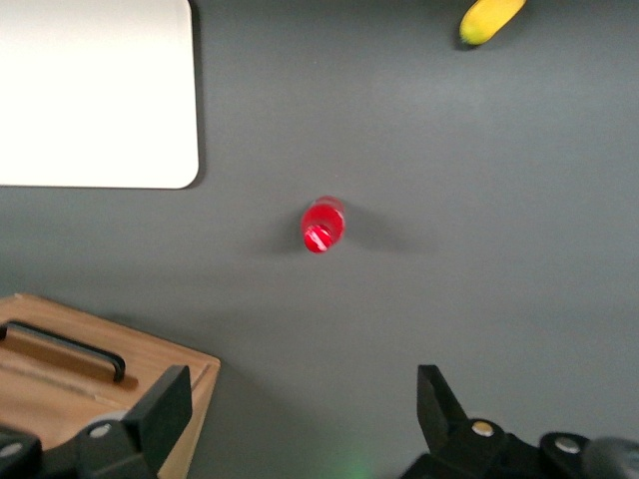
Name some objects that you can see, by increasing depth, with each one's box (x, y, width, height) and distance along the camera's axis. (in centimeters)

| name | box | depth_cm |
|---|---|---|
| red bottle | [302, 196, 43, 57] | 41.0 |
| wooden box | [0, 294, 221, 185] | 42.7 |
| white board | [0, 0, 199, 189] | 52.9 |

